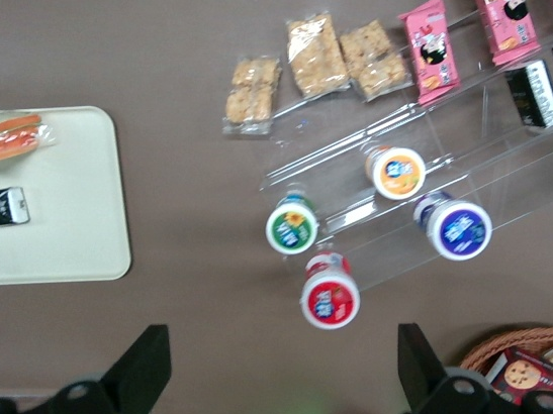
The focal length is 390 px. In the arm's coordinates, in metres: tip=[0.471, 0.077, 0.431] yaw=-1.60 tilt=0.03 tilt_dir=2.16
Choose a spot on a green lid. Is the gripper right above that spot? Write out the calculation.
Green lid: at (290, 229)
Going straight down, the gripper lands at: (314, 186)
Error right in the image ≈ -0.023 m
Error up in the image ≈ -0.025 m
Image right, in the arm's axes = (cos(yaw), sin(yaw)) = (cos(-1.60), sin(-1.60)) = (-0.029, -1.000)
Image up, in the arm's axes = (-sin(yaw), cos(yaw)) = (1.000, -0.029)
Move = error right · image right + error up · image up = -0.023 · (-0.029, -1.000) + (-0.025) · (1.000, -0.029) = (-0.024, 0.024) m
Target = tip + move = (0.471, 0.077) + (-0.024, 0.024) = (0.447, 0.101) m
Length of the move = √((-0.024)² + 0.024²) = 0.034 m
Lined up (within 0.02 m)? 0.034 ≥ 0.02, so no
